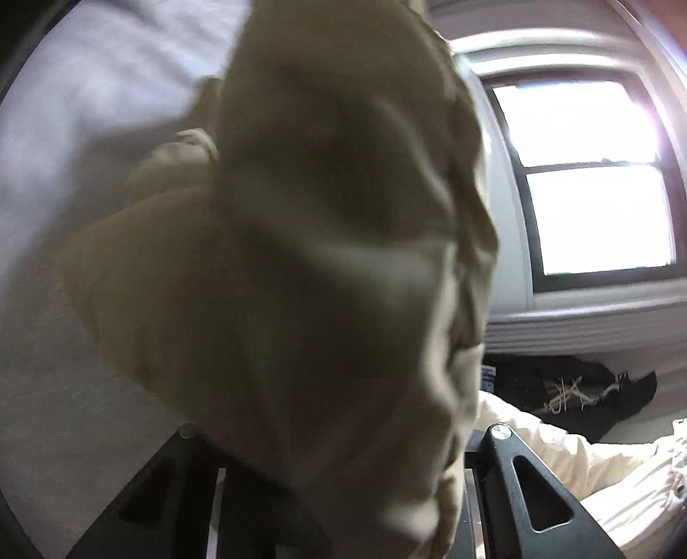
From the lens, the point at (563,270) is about 103.2 cm away.
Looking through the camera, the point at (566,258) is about 101.5 cm away.
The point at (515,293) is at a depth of 116.2 cm.
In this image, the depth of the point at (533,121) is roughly 93.5 cm.
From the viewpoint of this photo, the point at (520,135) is 100.3 cm away.
